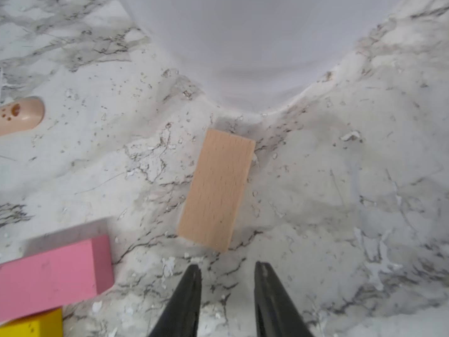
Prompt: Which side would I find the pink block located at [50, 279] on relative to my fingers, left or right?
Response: left

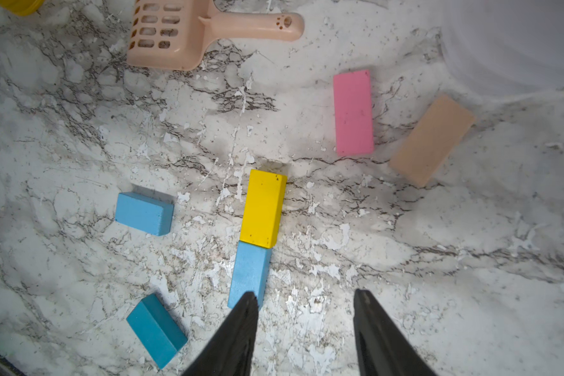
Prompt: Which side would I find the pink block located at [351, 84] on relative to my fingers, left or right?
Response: right

